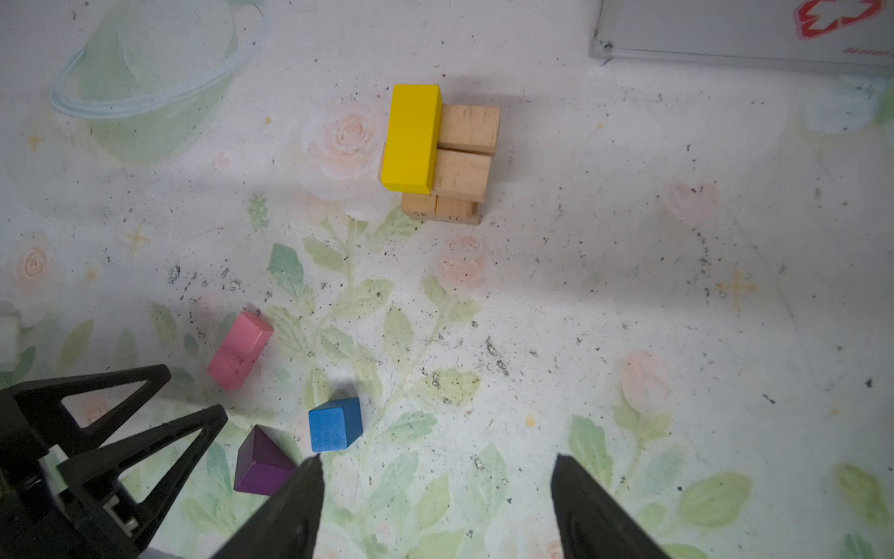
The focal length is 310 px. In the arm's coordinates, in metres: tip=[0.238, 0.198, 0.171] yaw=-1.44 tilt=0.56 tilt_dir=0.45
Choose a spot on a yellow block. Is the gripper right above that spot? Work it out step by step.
Yellow block: pixel (414, 126)
Going straight down, the gripper lands at: (474, 374)
Gap right in the picture ≈ -0.030 m
Gap up in the picture ≈ 0.154 m
Picture right, in the arm's axes = (cos(yaw), sin(yaw)) = (cos(-1.44), sin(-1.44)) = (0.130, -0.991)
Picture up, in the arm's axes = (-sin(yaw), cos(yaw)) = (0.991, 0.130)
Move = gap right * picture right + gap up * picture up = -0.030 * (0.130, -0.991) + 0.154 * (0.991, 0.130) = (0.149, 0.050) m
Target = tip + move = (0.238, 0.198) + (0.149, 0.050) = (0.387, 0.248) m
Length of the move = sqrt(0.149^2 + 0.050^2) = 0.157 m
Lined up (within 0.02 m)? 0.157 >= 0.02, so no
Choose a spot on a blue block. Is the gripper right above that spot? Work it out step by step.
Blue block: pixel (336, 424)
Going straight down, the gripper lands at: (474, 374)
Gap right in the picture ≈ -0.103 m
Gap up in the picture ≈ -0.032 m
Picture right, in the arm's axes = (cos(yaw), sin(yaw)) = (cos(-1.44), sin(-1.44)) = (0.130, -0.991)
Picture up, in the arm's axes = (-sin(yaw), cos(yaw)) = (0.991, 0.130)
Move = gap right * picture right + gap up * picture up = -0.103 * (0.130, -0.991) + (-0.032) * (0.991, 0.130) = (-0.045, 0.098) m
Target = tip + move = (0.238, 0.198) + (-0.045, 0.098) = (0.193, 0.296) m
Length of the move = sqrt((-0.045)^2 + 0.098^2) = 0.108 m
Lined up (within 0.02 m)? 0.108 >= 0.02, so no
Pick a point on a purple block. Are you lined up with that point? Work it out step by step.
Purple block: pixel (265, 466)
Going straight down, the gripper lands at: (474, 374)
Gap right in the picture ≈ -0.169 m
Gap up in the picture ≈ -0.070 m
Picture right, in the arm's axes = (cos(yaw), sin(yaw)) = (cos(-1.44), sin(-1.44)) = (0.130, -0.991)
Picture up, in the arm's axes = (-sin(yaw), cos(yaw)) = (0.991, 0.130)
Move = gap right * picture right + gap up * picture up = -0.169 * (0.130, -0.991) + (-0.070) * (0.991, 0.130) = (-0.091, 0.158) m
Target = tip + move = (0.238, 0.198) + (-0.091, 0.158) = (0.147, 0.356) m
Length of the move = sqrt((-0.091)^2 + 0.158^2) = 0.182 m
Lined up (within 0.02 m)? 0.182 >= 0.02, so no
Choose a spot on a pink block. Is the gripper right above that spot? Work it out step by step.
Pink block: pixel (243, 344)
Going straight down, the gripper lands at: (474, 374)
Gap right in the picture ≈ -0.200 m
Gap up in the picture ≈ 0.022 m
Picture right, in the arm's axes = (cos(yaw), sin(yaw)) = (cos(-1.44), sin(-1.44)) = (0.130, -0.991)
Picture up, in the arm's axes = (-sin(yaw), cos(yaw)) = (0.991, 0.130)
Move = gap right * picture right + gap up * picture up = -0.200 * (0.130, -0.991) + 0.022 * (0.991, 0.130) = (-0.004, 0.201) m
Target = tip + move = (0.238, 0.198) + (-0.004, 0.201) = (0.234, 0.399) m
Length of the move = sqrt((-0.004)^2 + 0.201^2) = 0.201 m
Lined up (within 0.02 m)? 0.201 >= 0.02, so no
